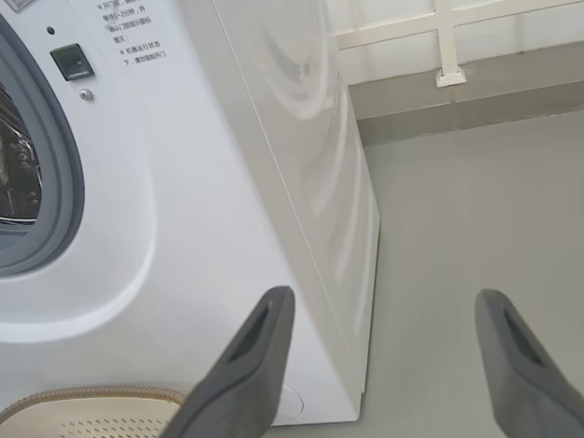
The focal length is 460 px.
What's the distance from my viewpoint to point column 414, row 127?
approximately 103.7 centimeters

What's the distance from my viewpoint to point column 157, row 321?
approximately 46.4 centimeters

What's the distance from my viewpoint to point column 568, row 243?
approximately 64.5 centimeters

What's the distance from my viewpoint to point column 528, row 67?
approximately 101.3 centimeters

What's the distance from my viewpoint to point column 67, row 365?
approximately 54.0 centimeters

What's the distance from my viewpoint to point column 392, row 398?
approximately 54.8 centimeters

